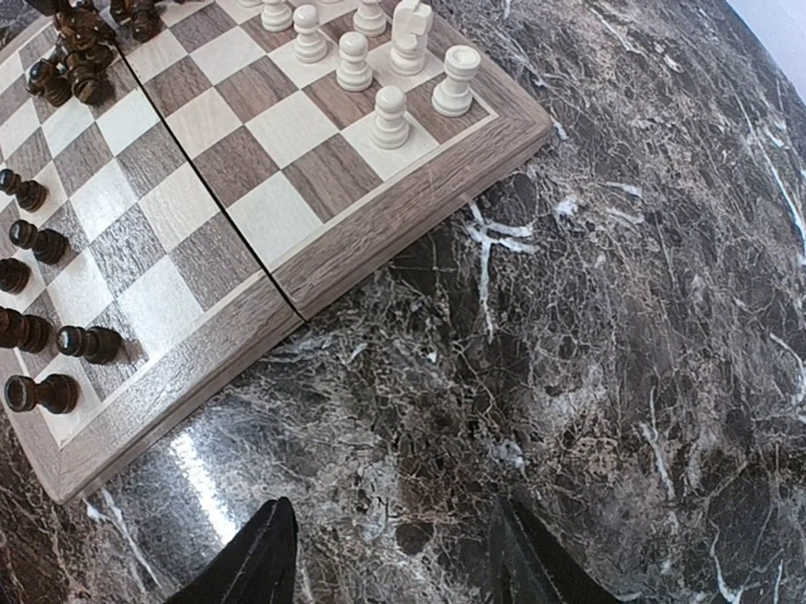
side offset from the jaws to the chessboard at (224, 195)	68 mm left
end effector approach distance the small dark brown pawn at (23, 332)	51 mm
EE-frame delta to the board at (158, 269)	94 mm left, 32 mm up, 84 mm forward
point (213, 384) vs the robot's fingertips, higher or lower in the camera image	higher
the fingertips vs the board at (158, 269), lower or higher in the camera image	lower
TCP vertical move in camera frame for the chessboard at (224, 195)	up
